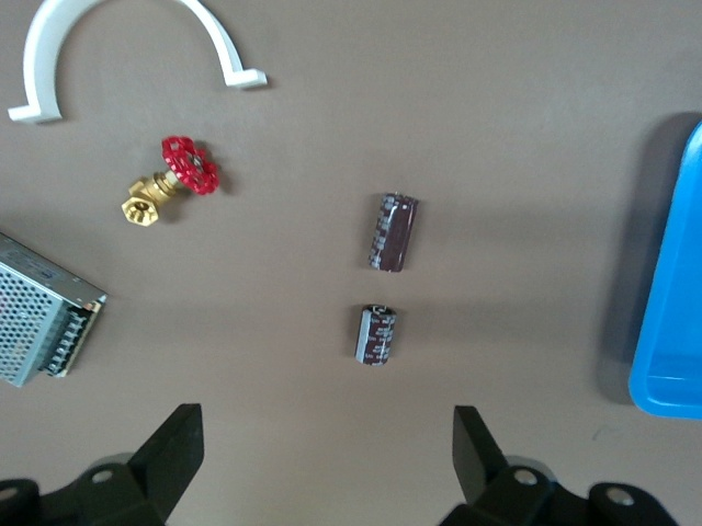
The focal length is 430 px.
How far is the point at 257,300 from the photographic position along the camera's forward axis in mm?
384

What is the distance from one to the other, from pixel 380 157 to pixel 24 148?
0.299 metres

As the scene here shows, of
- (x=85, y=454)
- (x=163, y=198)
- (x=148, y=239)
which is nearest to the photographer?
(x=163, y=198)

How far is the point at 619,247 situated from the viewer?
37.0 cm

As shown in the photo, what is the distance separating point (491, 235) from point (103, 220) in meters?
0.339

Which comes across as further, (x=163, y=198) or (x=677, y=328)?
(x=677, y=328)

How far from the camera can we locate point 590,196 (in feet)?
1.180

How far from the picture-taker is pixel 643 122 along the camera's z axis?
346mm

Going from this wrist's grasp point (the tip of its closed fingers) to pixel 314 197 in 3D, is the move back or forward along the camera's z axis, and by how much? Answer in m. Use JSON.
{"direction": "forward", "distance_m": 0.198}

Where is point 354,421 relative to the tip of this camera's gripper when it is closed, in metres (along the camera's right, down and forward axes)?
(0.011, 0.087, 0.248)

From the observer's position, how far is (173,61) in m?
0.339

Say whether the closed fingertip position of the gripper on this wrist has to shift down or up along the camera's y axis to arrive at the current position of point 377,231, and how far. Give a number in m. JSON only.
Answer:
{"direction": "up", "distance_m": 0.092}

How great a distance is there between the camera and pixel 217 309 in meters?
0.387

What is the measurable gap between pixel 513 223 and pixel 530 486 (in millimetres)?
296

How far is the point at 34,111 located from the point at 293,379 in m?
0.307

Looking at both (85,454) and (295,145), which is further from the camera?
(85,454)

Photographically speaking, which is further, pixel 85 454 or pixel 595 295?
pixel 85 454

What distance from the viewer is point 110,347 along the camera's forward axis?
39.7 centimetres

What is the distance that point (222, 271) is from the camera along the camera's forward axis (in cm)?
37.8

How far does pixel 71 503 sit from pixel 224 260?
11.34 inches

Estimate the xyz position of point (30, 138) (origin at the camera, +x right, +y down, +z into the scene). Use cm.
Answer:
(-27.2, -10.8, 35.3)

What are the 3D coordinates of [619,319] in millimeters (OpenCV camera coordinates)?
(242, 47, 385)

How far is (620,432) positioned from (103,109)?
555mm

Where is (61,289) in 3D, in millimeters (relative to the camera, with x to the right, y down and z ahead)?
(-246, 19, 355)

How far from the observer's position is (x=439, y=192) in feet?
1.183

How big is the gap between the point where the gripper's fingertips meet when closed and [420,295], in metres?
0.232

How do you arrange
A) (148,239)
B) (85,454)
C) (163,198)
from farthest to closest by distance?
(85,454) > (148,239) > (163,198)
